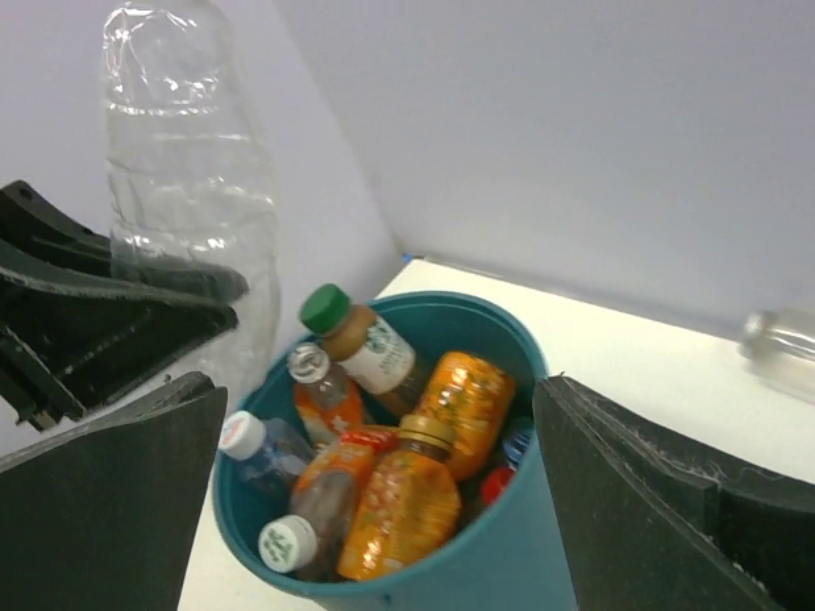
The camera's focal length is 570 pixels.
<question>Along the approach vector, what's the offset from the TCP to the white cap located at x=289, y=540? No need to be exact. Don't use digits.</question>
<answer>Three centimetres.</answer>
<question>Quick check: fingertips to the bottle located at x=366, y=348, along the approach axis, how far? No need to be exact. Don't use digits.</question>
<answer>Eighteen centimetres.</answer>
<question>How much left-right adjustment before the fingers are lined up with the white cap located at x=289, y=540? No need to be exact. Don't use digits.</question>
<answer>Left six centimetres.</answer>
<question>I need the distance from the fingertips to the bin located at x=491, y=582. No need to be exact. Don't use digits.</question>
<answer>Twenty-five centimetres.</answer>
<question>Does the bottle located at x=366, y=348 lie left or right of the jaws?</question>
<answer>Left.</answer>
